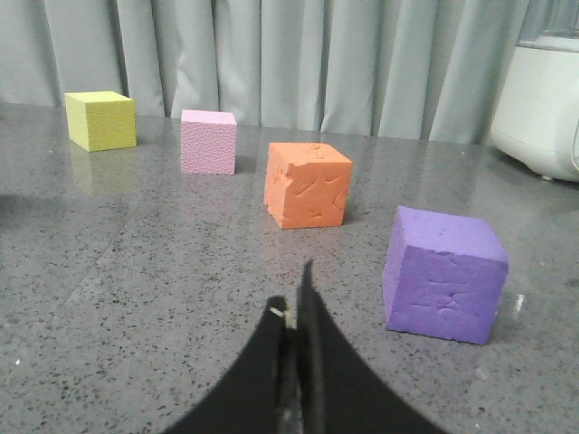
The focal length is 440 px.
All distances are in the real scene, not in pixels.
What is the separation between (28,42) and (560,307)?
790 mm

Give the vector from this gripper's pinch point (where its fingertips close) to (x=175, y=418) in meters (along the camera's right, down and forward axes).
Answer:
(-0.053, 0.063, 0.085)

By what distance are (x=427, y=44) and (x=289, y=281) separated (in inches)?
21.09

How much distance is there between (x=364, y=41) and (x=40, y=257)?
56.1 cm

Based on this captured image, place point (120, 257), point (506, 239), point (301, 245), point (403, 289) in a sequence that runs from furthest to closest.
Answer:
point (506, 239)
point (301, 245)
point (120, 257)
point (403, 289)

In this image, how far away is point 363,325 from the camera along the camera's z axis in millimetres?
277

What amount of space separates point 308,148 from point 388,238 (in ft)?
0.36

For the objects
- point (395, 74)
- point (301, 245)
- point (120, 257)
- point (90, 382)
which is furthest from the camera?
point (395, 74)

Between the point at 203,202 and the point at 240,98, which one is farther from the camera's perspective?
the point at 240,98

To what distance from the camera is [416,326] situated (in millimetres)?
269

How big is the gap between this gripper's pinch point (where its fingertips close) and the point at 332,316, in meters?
0.17

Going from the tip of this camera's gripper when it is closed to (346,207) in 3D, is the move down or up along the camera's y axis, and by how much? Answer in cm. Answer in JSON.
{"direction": "up", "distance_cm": 3.1}

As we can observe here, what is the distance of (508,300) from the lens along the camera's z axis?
31.8cm

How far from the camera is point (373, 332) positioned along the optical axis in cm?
27.1

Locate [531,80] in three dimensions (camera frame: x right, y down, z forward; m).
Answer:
(0.320, -0.165, 0.588)

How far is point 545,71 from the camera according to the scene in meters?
0.57

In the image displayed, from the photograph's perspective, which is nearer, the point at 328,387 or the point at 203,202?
the point at 328,387

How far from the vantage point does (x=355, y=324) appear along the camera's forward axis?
277 mm

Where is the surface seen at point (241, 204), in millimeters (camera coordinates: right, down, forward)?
(-45, -2, 434)

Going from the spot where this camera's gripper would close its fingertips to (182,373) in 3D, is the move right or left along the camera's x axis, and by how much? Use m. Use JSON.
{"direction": "left", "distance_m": 0.056}

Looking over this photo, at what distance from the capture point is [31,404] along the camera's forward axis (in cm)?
20.2

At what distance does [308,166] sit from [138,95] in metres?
0.47

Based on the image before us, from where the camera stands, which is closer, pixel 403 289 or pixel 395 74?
pixel 403 289

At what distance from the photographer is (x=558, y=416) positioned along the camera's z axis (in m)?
0.22

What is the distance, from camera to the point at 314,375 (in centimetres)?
7.8

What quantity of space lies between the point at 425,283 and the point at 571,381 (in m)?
0.09

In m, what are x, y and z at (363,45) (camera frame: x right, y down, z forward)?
(0.119, -0.251, 0.698)
